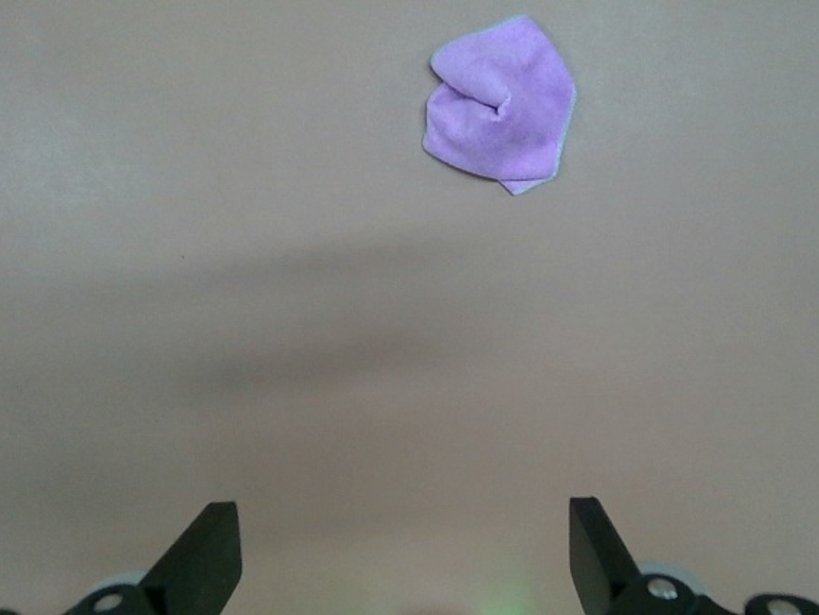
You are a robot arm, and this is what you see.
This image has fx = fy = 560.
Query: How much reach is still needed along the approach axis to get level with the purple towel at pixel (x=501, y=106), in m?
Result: 0.367 m
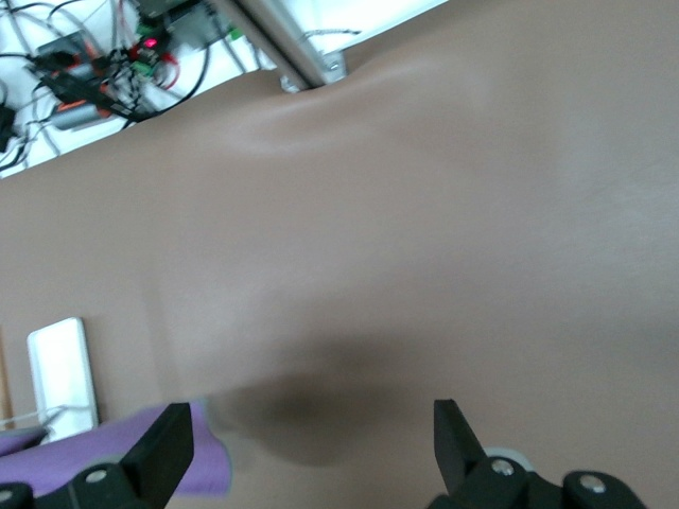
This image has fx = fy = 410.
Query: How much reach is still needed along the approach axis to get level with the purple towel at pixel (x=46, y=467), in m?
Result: 0.153 m
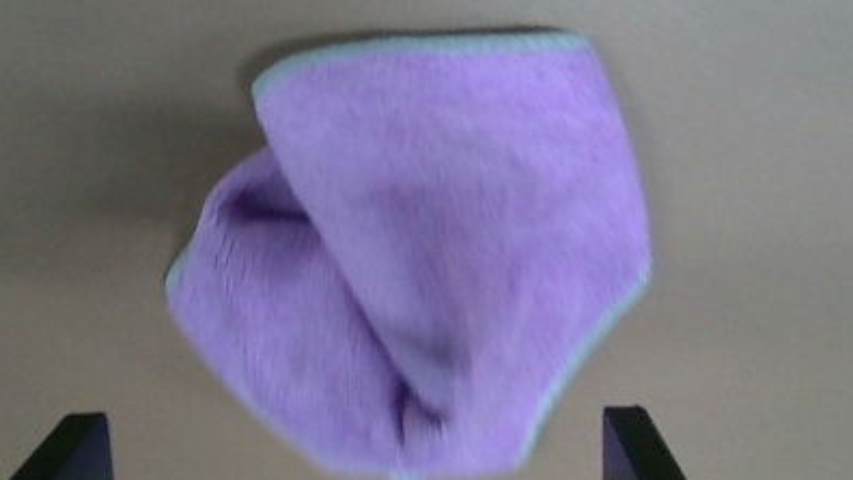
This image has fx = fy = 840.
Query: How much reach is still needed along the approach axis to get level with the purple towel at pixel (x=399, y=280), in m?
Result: 0.059 m
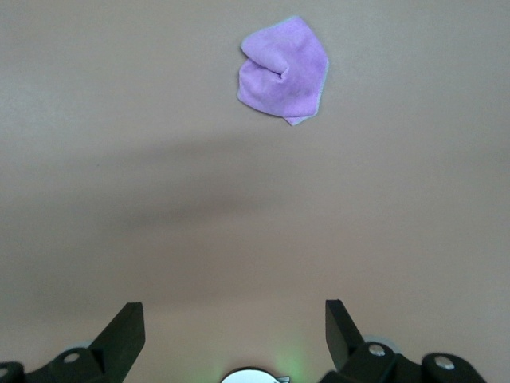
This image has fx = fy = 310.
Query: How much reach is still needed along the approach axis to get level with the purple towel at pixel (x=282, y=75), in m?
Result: 0.323 m
